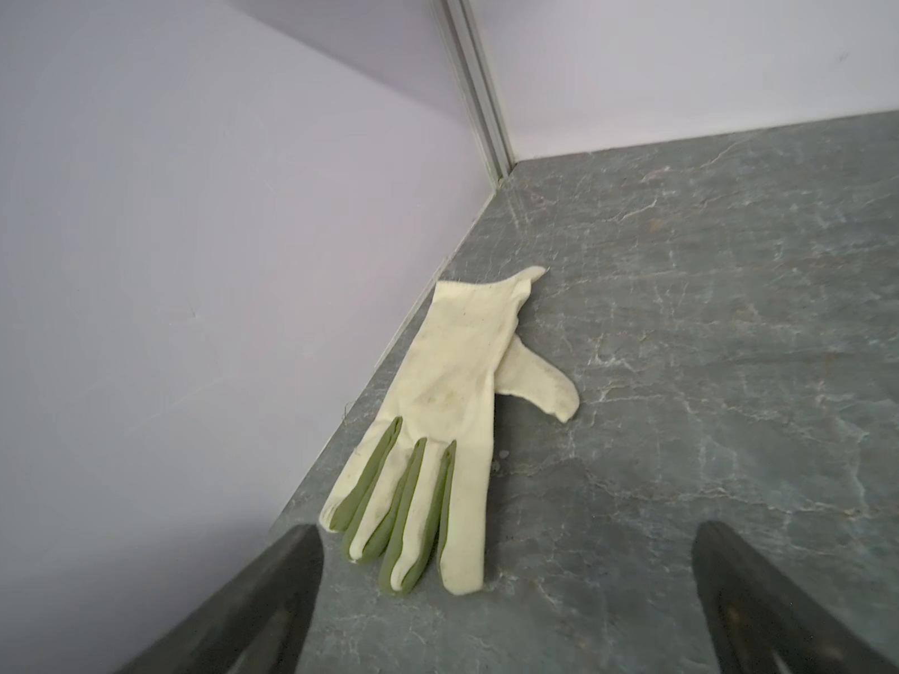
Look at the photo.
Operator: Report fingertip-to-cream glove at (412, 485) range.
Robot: 7.2 inches
